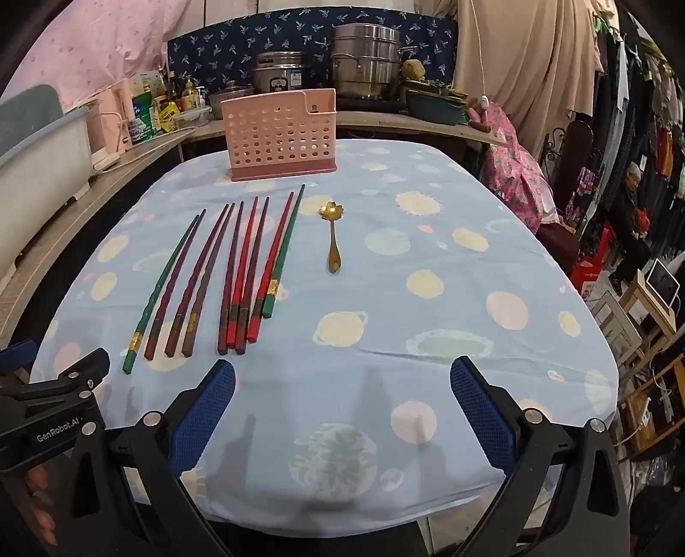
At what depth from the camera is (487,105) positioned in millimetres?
760

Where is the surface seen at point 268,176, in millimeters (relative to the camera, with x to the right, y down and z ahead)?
(-127, -187, 407)

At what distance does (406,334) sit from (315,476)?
0.402 ft

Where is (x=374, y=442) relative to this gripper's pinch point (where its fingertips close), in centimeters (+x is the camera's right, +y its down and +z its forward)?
(1.7, 5.8, 1.2)

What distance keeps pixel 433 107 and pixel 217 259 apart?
0.88m

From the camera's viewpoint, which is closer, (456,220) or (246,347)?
(246,347)

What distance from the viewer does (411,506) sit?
11.1 centimetres

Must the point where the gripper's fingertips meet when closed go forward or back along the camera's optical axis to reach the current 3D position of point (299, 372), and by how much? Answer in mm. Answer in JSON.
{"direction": "forward", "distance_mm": 47}

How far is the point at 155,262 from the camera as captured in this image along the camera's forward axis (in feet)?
0.85

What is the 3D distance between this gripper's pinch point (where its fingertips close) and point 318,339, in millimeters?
70

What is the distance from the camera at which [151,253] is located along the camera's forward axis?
0.27 metres

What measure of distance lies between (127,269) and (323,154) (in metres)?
0.35

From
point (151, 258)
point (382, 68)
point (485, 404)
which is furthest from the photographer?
point (382, 68)

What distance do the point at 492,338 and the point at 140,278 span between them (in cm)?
36.4

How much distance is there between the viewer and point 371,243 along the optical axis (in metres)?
0.28

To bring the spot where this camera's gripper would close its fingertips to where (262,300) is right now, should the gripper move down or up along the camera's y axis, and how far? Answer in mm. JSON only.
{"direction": "up", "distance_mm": 26}

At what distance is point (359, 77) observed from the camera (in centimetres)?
72.9

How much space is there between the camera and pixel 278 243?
27.7 cm

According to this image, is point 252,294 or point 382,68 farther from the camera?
point 382,68

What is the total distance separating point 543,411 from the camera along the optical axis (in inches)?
5.65

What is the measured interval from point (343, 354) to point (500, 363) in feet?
0.41

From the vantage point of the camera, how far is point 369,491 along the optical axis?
0.391ft

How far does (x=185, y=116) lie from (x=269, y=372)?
3.191 feet

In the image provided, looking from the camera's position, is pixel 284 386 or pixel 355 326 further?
pixel 355 326

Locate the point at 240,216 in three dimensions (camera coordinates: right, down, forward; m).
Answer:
(-0.134, -0.092, 0.316)

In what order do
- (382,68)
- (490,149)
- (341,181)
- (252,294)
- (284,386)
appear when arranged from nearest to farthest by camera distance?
(284,386), (252,294), (341,181), (382,68), (490,149)

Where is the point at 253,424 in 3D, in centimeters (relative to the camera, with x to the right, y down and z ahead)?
(-5.8, 8.7, 14.7)
